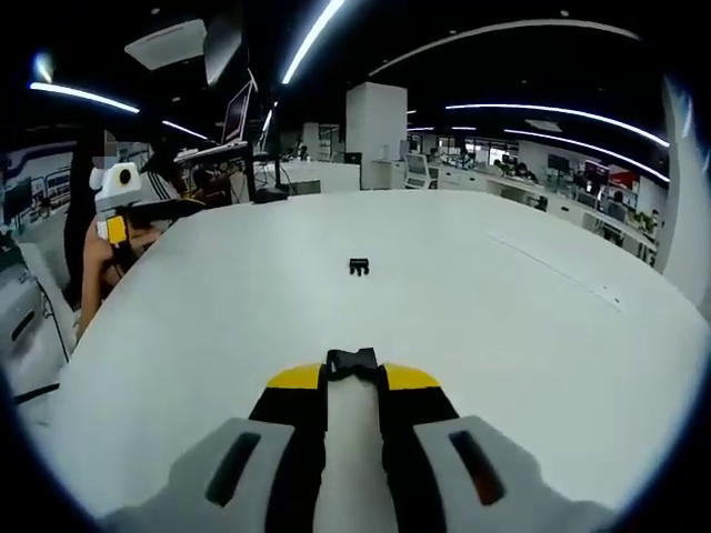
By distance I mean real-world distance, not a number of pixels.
Prompt: Can you estimate how far pixel (341, 279) is from pixel (456, 169)?
Response: 9.8 feet

Prompt: Could you check which is nearer to the camera, pixel (456, 169) or pixel (374, 156)?
Response: pixel (456, 169)

Prompt: Give me the range from the camera to pixel (341, 279).
Response: 0.8 feet

Prompt: What distance separates pixel (524, 202) from the camera?
Response: 7.5 feet

Prompt: Camera distance of pixel (360, 410)?
Response: 0.4 feet

